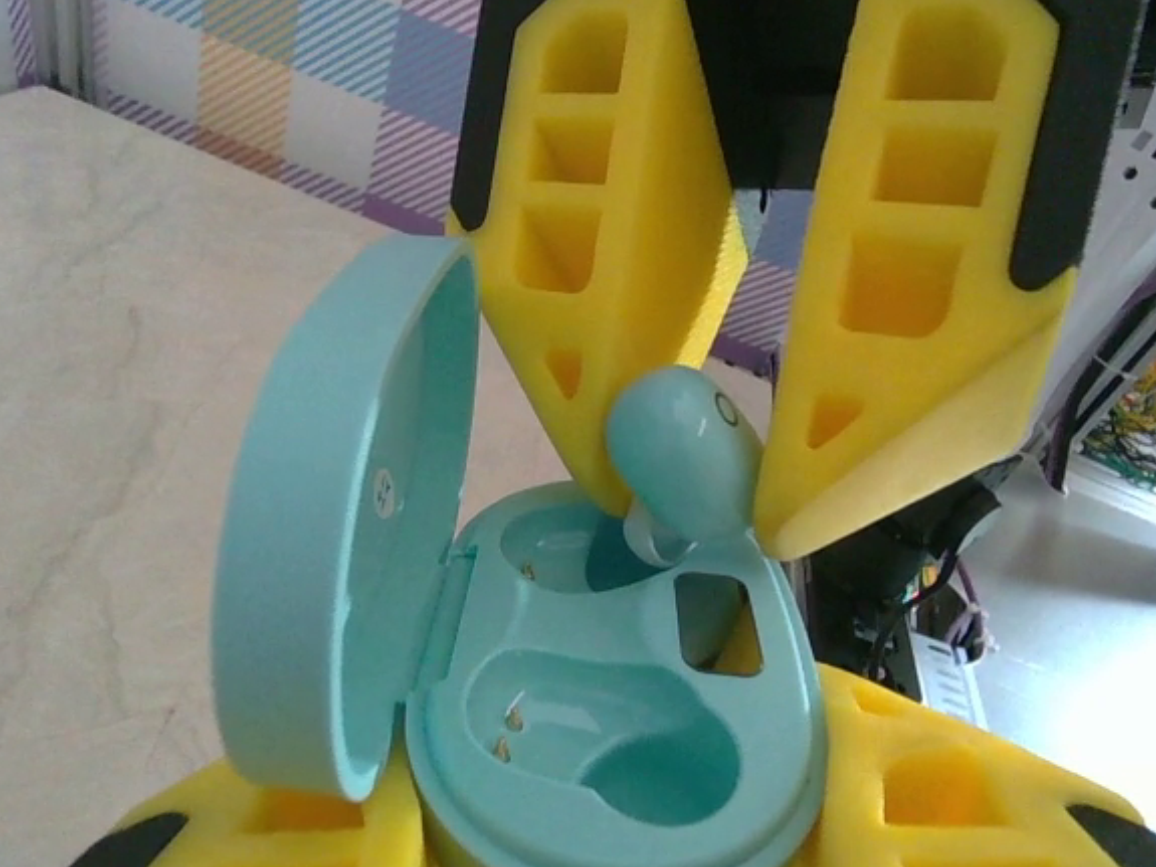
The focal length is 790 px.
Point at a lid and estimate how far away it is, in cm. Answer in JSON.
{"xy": [346, 544], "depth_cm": 5.4}
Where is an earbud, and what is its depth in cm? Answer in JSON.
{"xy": [684, 467], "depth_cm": 8.3}
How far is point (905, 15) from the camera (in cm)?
7.9
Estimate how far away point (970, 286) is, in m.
0.074
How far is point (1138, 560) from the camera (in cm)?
72.9
